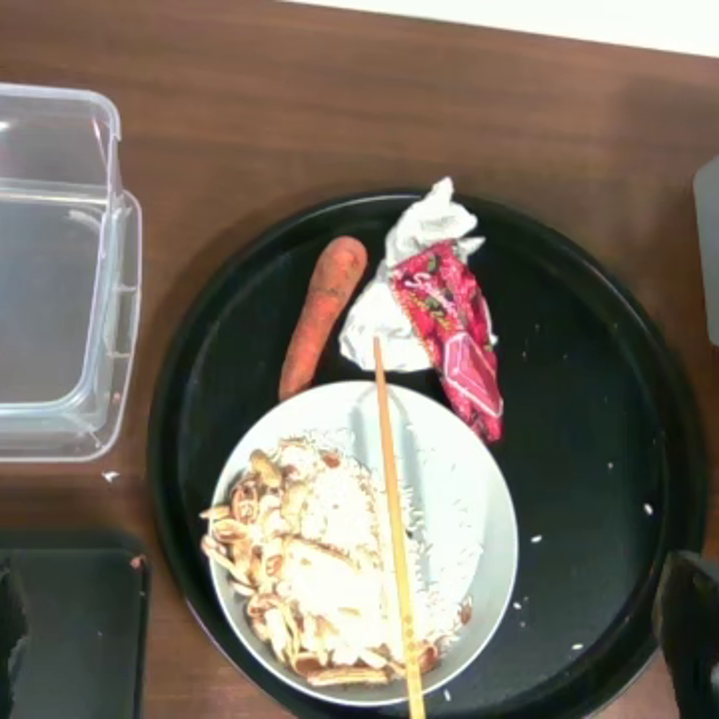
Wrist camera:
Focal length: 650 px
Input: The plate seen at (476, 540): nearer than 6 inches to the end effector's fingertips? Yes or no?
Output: No
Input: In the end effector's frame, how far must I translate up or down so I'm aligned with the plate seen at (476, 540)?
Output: 8.2 inches down
